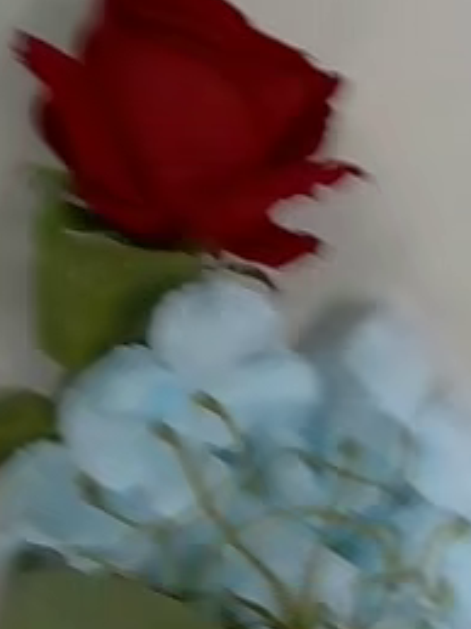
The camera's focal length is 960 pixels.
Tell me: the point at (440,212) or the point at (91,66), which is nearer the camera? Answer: point at (91,66)
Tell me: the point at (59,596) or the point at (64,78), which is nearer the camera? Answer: point at (64,78)
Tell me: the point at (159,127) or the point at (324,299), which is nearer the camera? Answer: point at (159,127)
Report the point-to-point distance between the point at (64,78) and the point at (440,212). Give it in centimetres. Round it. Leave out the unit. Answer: 13
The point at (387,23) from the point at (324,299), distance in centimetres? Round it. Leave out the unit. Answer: 8
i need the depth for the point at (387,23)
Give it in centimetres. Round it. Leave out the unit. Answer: 29
